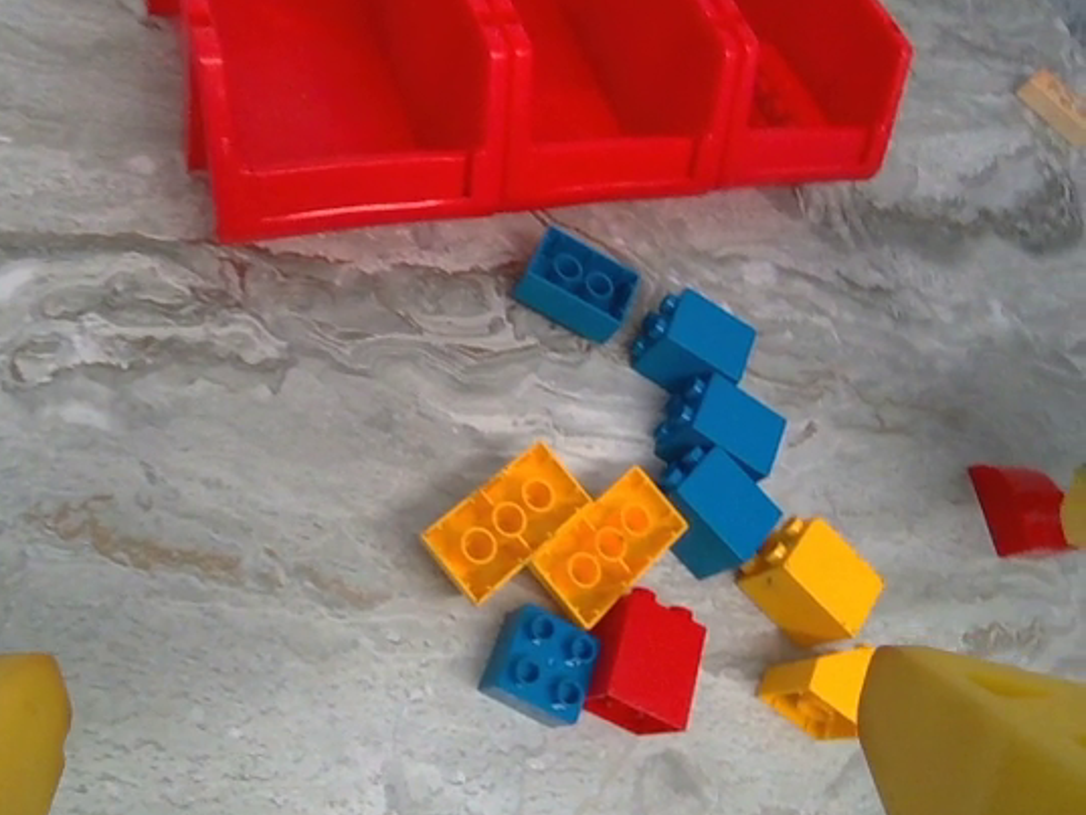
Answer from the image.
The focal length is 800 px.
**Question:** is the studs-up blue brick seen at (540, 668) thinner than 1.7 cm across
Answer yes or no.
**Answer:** no

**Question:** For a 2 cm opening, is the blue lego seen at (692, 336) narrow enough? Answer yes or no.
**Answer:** no

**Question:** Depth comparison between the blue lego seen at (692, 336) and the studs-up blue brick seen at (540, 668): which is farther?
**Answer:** The blue lego is further.

